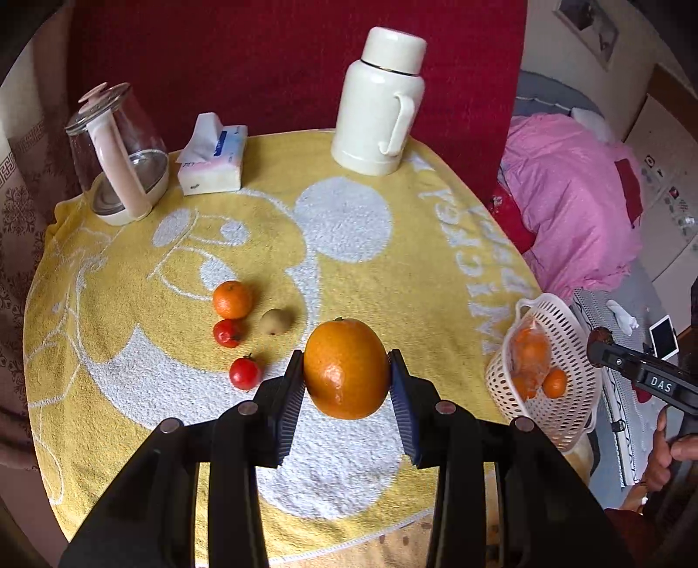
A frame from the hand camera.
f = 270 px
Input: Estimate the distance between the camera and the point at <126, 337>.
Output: I'd estimate 22.3 centimeters.
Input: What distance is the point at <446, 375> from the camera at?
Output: About 26.7 centimeters.
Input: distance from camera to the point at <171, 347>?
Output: About 23.2 centimeters.
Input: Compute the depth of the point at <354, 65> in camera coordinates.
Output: It's about 29.1 centimeters away.
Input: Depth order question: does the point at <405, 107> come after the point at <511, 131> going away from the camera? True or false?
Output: false
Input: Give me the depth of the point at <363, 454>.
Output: The camera is 21.6 centimeters from the point at <363, 454>.
